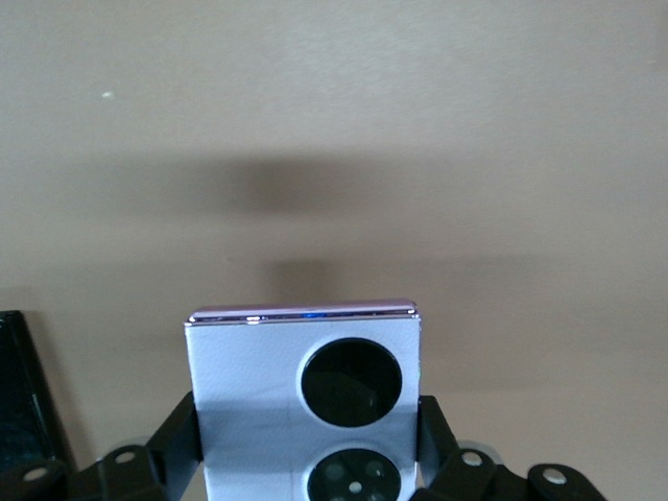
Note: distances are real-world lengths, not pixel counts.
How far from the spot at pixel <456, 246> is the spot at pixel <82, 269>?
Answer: 20.7 centimeters
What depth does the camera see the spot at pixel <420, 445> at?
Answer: 13.7 centimeters
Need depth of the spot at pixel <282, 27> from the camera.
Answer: 18.8 centimeters
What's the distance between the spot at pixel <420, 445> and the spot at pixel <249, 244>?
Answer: 13.3 centimeters
